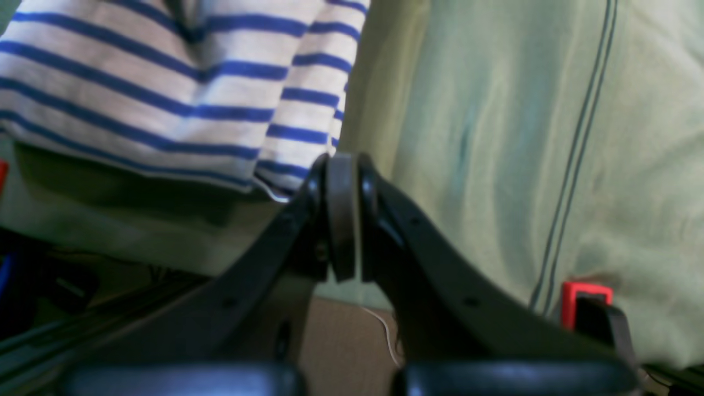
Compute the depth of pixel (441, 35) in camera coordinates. 7.8 in
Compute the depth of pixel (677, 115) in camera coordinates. 8.5 in
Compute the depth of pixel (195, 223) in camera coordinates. 6.9 in
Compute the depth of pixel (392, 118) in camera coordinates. 7.6 in
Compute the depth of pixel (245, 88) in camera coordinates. 5.9 in
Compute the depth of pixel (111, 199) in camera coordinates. 6.8 in
